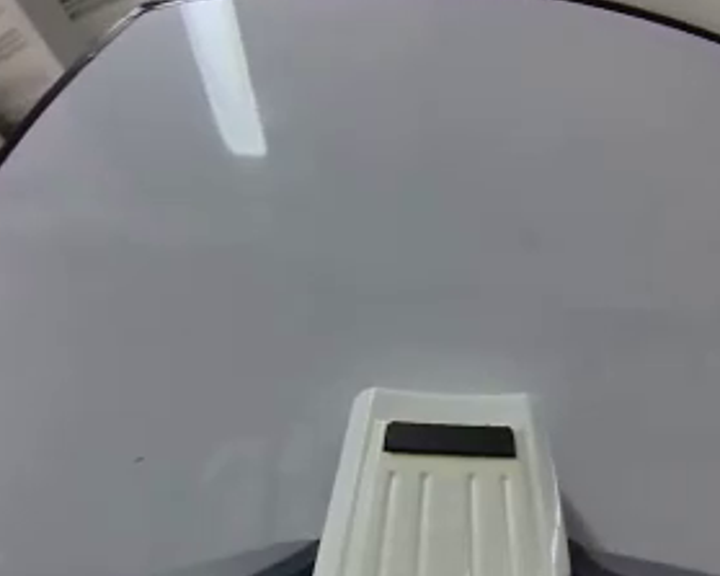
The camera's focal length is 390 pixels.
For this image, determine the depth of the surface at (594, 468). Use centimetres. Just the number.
8.9
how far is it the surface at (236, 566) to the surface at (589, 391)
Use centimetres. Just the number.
12.7
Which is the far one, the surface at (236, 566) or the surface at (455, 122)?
surface at (455, 122)
